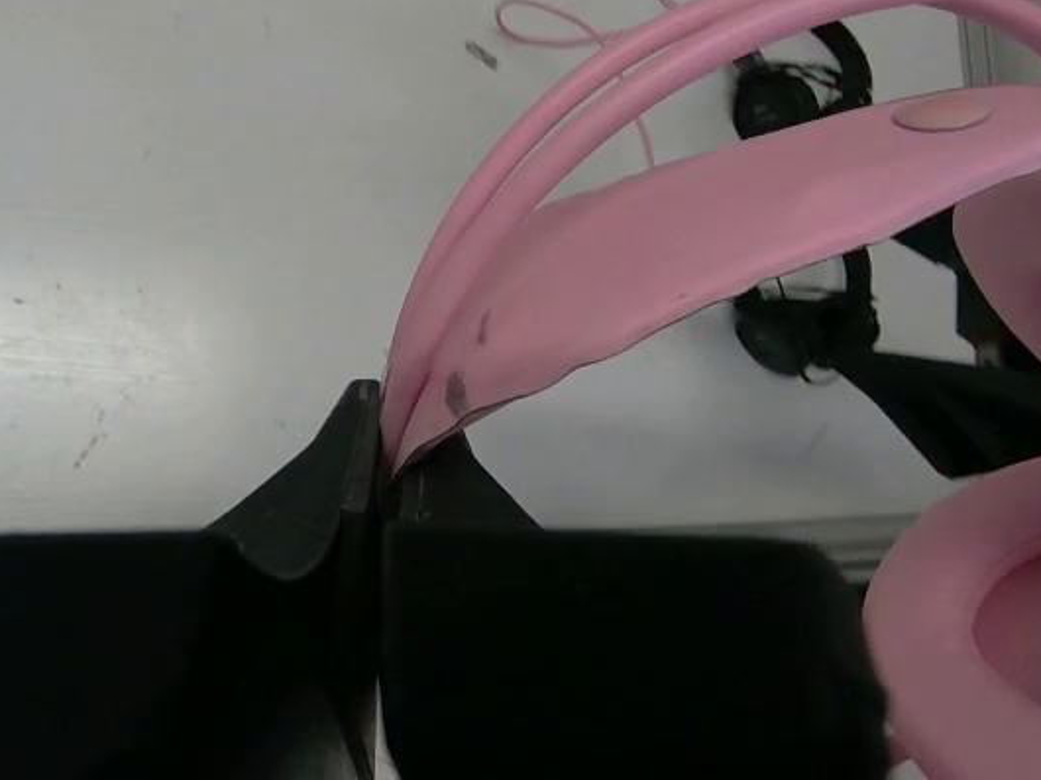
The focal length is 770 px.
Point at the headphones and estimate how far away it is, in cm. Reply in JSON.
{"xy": [794, 336], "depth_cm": 63.1}
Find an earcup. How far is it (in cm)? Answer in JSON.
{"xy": [776, 101], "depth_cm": 66.1}
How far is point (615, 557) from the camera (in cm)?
3.4
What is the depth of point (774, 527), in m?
0.668
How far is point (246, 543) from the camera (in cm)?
7.5
